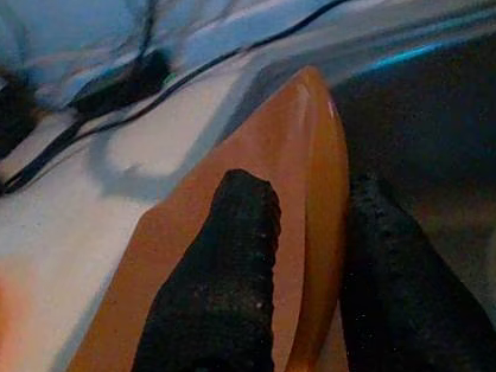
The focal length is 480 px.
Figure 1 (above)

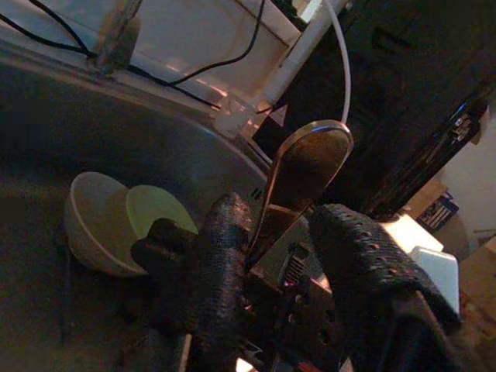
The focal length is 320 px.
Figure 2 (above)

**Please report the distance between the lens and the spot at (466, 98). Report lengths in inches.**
16.9 in.

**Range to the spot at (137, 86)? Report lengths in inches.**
19.1 in.

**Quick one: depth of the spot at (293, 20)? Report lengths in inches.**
24.3 in.

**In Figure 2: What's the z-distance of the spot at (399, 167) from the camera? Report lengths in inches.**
18.8 in.

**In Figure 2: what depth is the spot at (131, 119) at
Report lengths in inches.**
18.6 in.

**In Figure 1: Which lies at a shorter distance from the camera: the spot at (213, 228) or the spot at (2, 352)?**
The spot at (213, 228).

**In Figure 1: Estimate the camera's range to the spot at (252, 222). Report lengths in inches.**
3.0 in.

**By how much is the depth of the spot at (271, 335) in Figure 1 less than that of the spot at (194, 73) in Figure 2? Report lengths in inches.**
21.0 in.

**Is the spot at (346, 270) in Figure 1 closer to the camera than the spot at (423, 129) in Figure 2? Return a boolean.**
True

